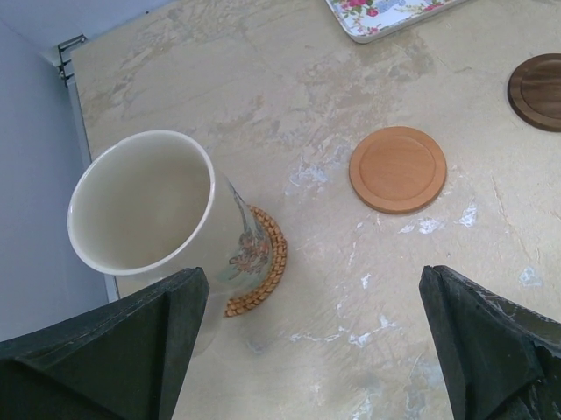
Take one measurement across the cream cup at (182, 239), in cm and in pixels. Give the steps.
Real size ≈ 14.6 cm
Endpoints: (91, 163), (247, 292)
Size in pixels = √((247 - 91)² + (292 - 163)²) = 202 px
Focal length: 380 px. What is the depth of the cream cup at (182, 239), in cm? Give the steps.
Distance from the camera = focal length · real size / size in pixels = 380 · 14.6 / 202 = 27.5 cm
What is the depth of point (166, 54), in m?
0.472
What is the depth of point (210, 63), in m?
0.454
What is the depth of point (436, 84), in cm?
38.8
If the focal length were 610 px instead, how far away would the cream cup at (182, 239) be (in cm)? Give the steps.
Distance from the camera = focal length · real size / size in pixels = 610 · 14.6 / 202 = 44.1 cm
